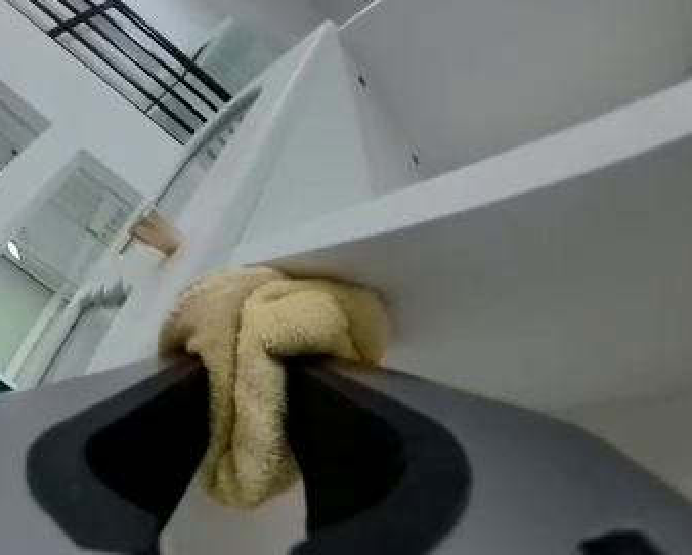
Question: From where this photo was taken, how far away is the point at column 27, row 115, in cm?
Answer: 89.7 centimetres.

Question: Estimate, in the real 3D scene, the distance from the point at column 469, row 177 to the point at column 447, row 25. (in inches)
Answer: 11.9 inches.

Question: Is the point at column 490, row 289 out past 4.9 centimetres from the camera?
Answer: Yes.

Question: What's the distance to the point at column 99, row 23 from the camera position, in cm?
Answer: 134.4 centimetres.

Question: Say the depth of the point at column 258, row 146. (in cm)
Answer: 15.6 centimetres.

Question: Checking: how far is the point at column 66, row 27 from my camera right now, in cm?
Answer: 112.1 centimetres.

